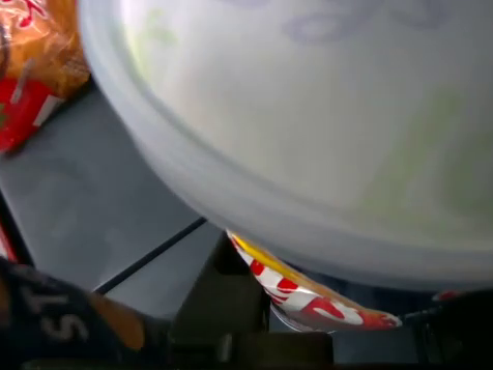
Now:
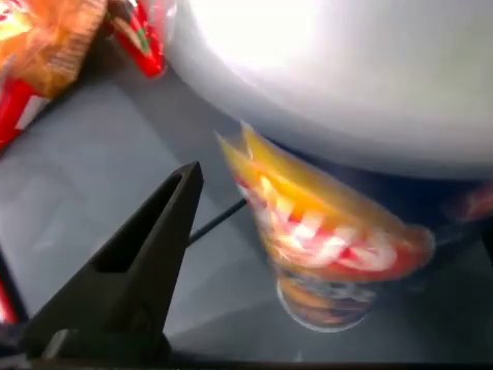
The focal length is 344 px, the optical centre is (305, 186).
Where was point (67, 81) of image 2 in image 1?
[80, 82]
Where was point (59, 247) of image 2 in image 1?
[74, 236]
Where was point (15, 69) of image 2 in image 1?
[33, 71]
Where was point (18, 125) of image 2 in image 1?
[35, 122]
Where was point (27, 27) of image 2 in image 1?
[46, 33]
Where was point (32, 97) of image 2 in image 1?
[48, 97]
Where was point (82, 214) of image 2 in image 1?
[94, 205]
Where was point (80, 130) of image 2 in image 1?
[92, 128]
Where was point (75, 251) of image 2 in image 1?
[88, 239]
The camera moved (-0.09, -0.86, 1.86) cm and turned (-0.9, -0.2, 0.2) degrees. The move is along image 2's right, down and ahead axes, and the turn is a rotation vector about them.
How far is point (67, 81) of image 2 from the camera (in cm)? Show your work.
Same point in image 1: (80, 82)
Lens distortion: small
Without the rotation = (80, 82) rotated by (0.9, 0.2, -0.2) degrees = (80, 77)
Disparity in x = 80 − 67 = 13 px
Pixels from centre = 80 − 305 = -225 px
Depth = (focal length × move right − pixels from centre × move ahead) / disparity = (344 × (-0.09) − (-225) × 1.86) / 13 = (-30.96 − (-418.5)) / 13 = 387.54 / 13 = 29.8 cm
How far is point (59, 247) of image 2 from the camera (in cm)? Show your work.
Same point in image 1: (74, 236)
Lens distortion: small
Without the rotation = (74, 236) rotated by (0.9, 0.2, -0.2) degrees = (76, 231)
Disparity in x = 76 − 59 = 17 px
Pixels from centre = 76 − 305 = -229 px
Depth = (focal length × move right − pixels from centre × move ahead) / disparity = (344 × (-0.09) − (-229) × 1.86) / 17 = (-30.96 − (-425.94)) / 17 = 394.98 / 17 = 23.2 cm
